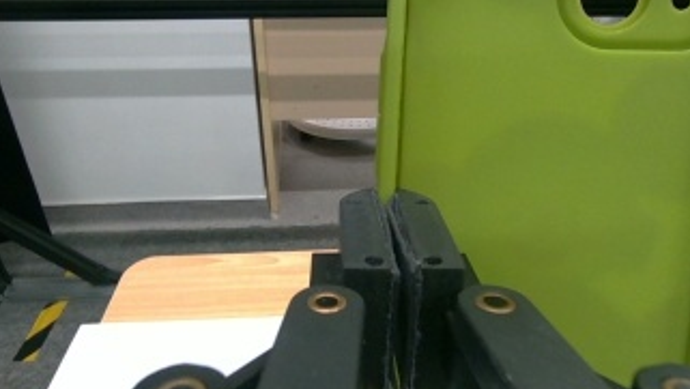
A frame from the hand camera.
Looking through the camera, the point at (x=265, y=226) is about 1446 mm away.
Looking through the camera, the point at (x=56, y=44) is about 1161 mm away.
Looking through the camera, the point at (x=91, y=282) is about 1218 mm away.
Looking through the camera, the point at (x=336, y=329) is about 65 mm away.
